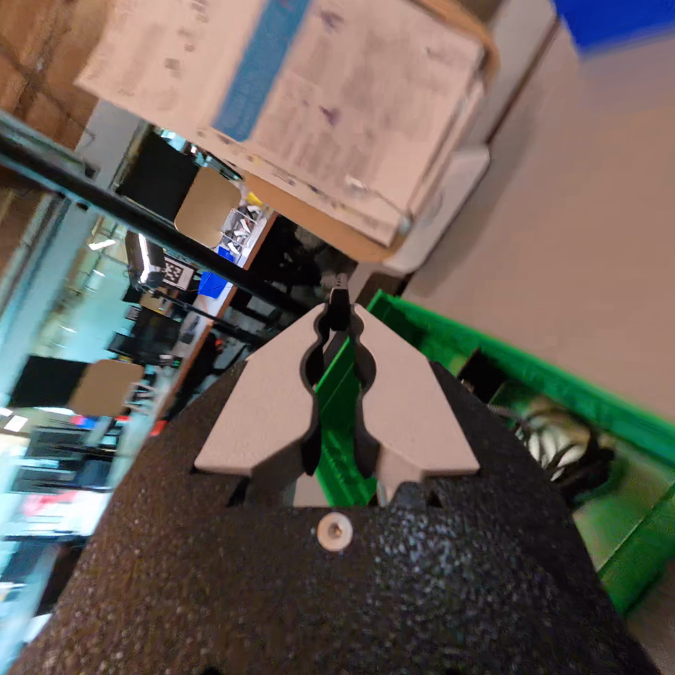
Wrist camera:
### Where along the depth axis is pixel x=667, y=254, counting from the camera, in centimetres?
~24.6 centimetres

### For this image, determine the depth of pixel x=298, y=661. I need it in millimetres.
~37 millimetres

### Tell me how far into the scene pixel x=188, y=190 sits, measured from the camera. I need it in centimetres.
~133.8 centimetres

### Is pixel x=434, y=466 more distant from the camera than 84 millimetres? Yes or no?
no

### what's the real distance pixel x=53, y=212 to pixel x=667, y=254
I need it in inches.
~288.1 inches

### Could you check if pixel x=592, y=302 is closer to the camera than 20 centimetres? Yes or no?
no

